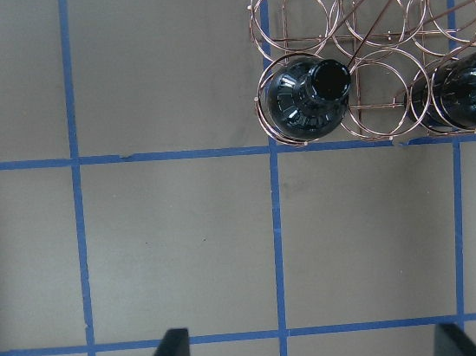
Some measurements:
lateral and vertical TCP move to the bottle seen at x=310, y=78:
0.3 in to the right; 4.6 in up
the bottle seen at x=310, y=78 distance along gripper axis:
4.0 in
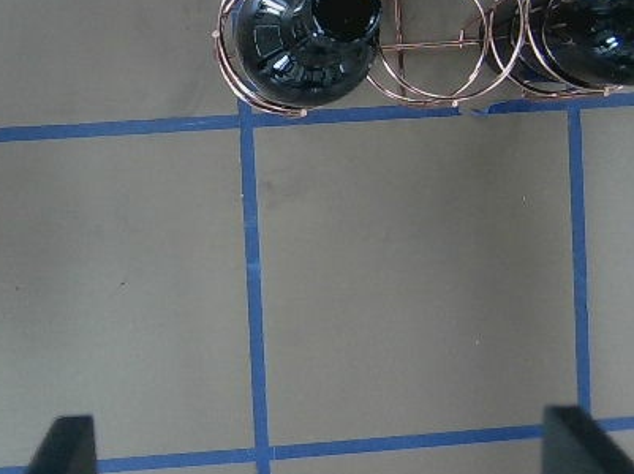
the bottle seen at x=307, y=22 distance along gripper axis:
4.9 in
